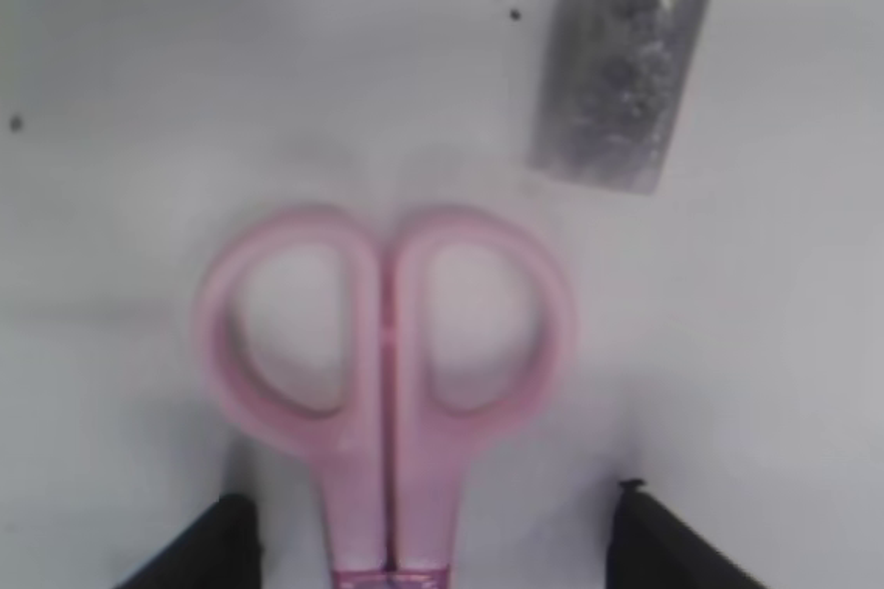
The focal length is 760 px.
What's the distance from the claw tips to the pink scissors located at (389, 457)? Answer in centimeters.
1.9 cm

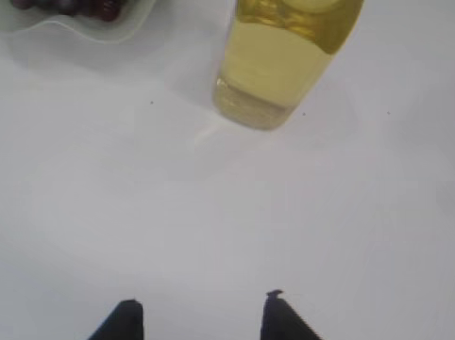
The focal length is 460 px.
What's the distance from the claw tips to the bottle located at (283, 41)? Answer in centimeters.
17.1 cm

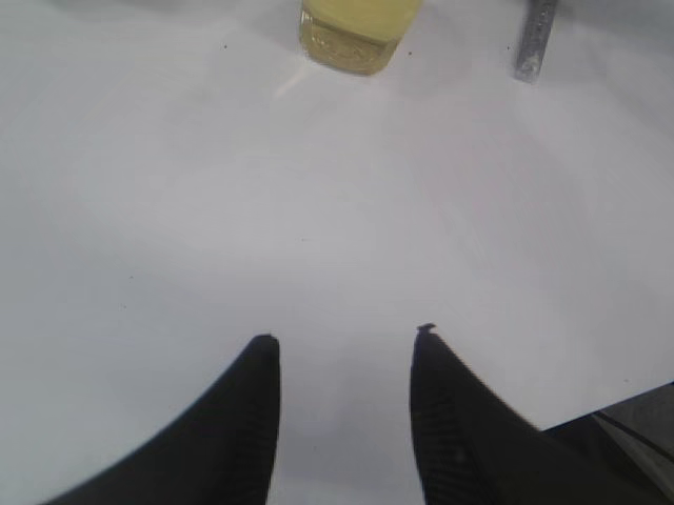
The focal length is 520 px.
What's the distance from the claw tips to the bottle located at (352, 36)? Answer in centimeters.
22.0 cm

